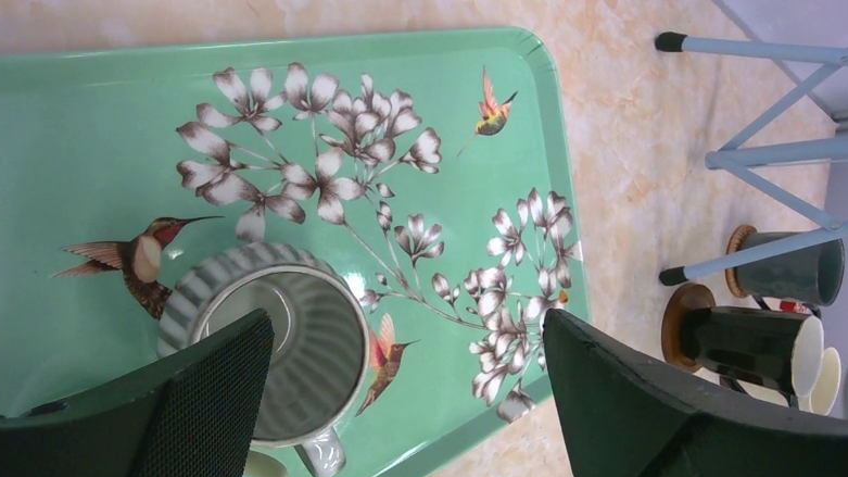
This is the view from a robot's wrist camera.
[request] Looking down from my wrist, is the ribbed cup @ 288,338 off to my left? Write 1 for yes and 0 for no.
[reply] 1
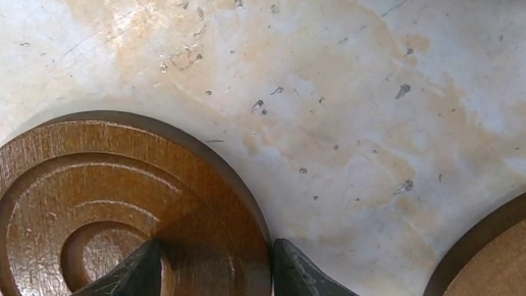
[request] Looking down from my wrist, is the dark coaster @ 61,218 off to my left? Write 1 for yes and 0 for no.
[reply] 1
